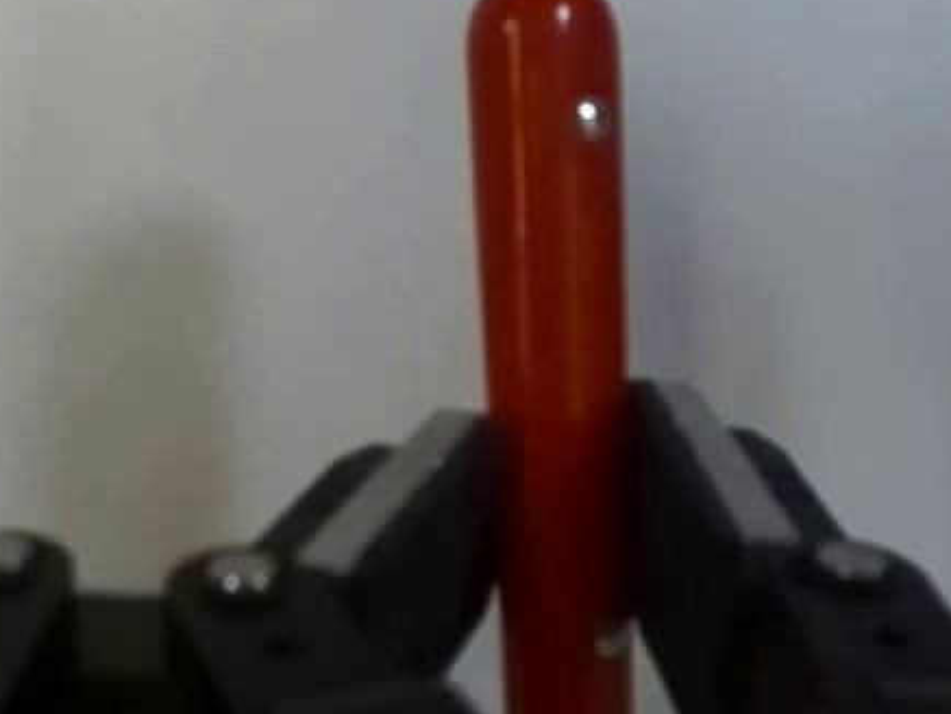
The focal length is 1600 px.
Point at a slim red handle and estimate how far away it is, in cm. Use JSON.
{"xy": [540, 25], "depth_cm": 15.7}
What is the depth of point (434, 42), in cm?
20.8
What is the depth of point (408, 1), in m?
0.208
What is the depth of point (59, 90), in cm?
20.2
